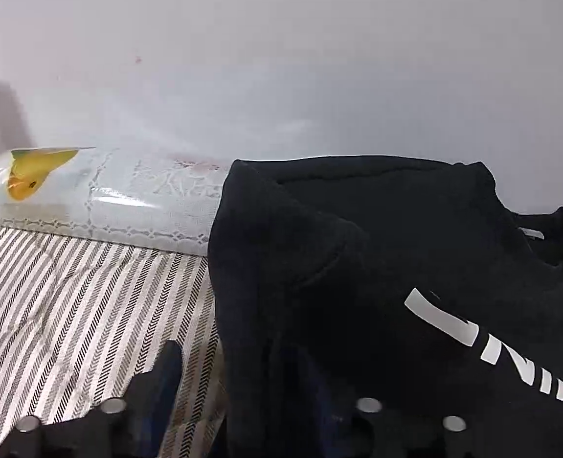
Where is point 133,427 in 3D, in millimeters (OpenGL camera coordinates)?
(-38, -52, -60)

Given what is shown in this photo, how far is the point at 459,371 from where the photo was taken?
0.407ft

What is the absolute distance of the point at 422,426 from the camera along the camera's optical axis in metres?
0.066

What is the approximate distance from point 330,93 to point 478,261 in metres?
0.144

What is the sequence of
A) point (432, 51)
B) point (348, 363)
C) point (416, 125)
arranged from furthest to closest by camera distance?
point (416, 125)
point (432, 51)
point (348, 363)

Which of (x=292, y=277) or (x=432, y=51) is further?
(x=432, y=51)

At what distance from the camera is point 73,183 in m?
0.149

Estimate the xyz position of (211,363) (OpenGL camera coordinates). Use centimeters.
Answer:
(-3.2, -6.4, -13.0)

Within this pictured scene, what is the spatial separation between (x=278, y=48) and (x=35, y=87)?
0.200 meters

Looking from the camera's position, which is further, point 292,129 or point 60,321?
point 292,129

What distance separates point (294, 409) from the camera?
8.9 centimetres

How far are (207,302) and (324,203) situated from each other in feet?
0.279

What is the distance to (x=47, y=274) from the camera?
14.1cm

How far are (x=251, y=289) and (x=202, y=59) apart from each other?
0.504 feet

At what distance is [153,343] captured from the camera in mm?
130

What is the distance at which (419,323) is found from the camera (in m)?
0.137

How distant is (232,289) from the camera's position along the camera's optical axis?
4.45 inches

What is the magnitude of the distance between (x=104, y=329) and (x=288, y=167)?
0.138 m

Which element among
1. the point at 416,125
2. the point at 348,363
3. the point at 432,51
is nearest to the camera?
the point at 348,363

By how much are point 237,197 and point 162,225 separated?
0.049 m

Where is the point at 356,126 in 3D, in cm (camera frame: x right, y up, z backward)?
(5.4, 7.2, -19.8)

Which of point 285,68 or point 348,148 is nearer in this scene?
point 285,68

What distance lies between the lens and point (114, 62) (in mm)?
168
